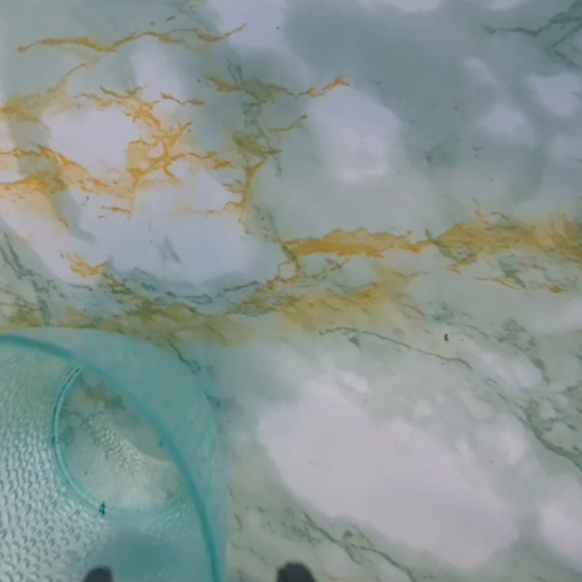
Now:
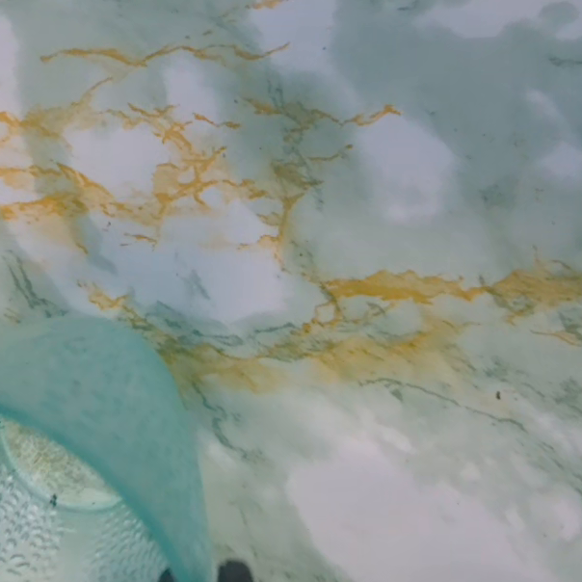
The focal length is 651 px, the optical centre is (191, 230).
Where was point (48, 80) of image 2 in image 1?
[26, 69]
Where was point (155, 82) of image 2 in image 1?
[124, 66]
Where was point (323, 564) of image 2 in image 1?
[292, 497]
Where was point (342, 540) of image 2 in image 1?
[309, 474]
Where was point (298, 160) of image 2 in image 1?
[257, 132]
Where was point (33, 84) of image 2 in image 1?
[12, 73]
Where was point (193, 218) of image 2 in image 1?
[163, 189]
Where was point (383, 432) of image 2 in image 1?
[343, 375]
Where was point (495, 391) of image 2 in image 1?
[443, 333]
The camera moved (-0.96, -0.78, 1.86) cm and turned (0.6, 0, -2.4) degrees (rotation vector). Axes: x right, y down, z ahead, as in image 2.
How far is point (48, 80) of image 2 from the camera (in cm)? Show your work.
Match in image 1: (26, 69)
Lens distortion: small, but non-square pixels can throw off triangulation
Depth: about 21.6 cm
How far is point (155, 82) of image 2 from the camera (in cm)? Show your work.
Match in image 1: (124, 66)
Lens distortion: small, but non-square pixels can throw off triangulation
Depth: about 21.2 cm
